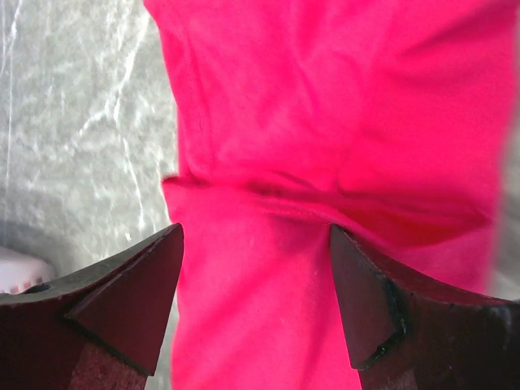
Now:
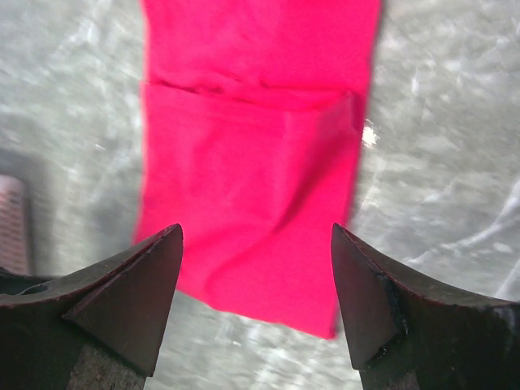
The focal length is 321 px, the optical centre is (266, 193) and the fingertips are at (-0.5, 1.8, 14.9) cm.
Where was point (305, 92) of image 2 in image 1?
[402, 205]
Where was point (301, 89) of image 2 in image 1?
[394, 201]
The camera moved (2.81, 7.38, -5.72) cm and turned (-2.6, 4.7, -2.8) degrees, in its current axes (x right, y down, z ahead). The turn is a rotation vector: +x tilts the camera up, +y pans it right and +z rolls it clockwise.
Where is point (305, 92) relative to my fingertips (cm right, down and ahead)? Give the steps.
Match in image 1: (402, 205)
Lens distortion: small
Without the rotation = (402, 205) rotated by (2.6, -4.7, 2.8) degrees = (371, 196)
Parallax in y = 196 - 92 = 104 px
Pixels from centre = 196 - 193 = 3 px
Depth = (focal length * move down - pixels from centre * move ahead) / parallax = (321 * 7.38 - 3 * (-5.72)) / 104 = (2368.98 - (-17.16)) / 104 = 2386.14 / 104 = 22.9 cm
Right of the camera = (x - centre x) * depth / focal length = (305 - 266) * 22.9 / 321 = 2.8 cm
Down from the camera = (y - centre y) * depth / focal length = (92 - 193) * 22.9 / 321 = -7.2 cm
From the fingertips = (right, down, depth) - fingertips = (2.8, -7.2, 22.9) - (-0.5, 1.8, 14.9) = (3.3, -9.0, 8.0) cm
Between the fingers? no
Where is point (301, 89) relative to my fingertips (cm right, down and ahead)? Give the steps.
Match in image 1: (394, 201)
Lens distortion: small
Without the rotation = (394, 201) rotated by (2.6, -4.7, 2.8) degrees = (364, 192)
Parallax in y = 192 - 89 = 103 px
Pixels from centre = 192 - 193 = -1 px
Depth = (focal length * move down - pixels from centre * move ahead) / parallax = (321 * 7.38 - (-1) * (-5.72)) / 103 = (2368.98 - 5.72) / 103 = 2363.26 / 103 = 22.9 cm
Right of the camera = (x - centre x) * depth / focal length = (301 - 266) * 22.9 / 321 = 2.5 cm
Down from the camera = (y - centre y) * depth / focal length = (89 - 193) * 22.9 / 321 = -7.4 cm
From the fingertips = (right, down, depth) - fingertips = (2.5, -7.4, 22.9) - (-0.5, 1.8, 14.9) = (3.0, -9.2, 8.0) cm
Between the fingers? no
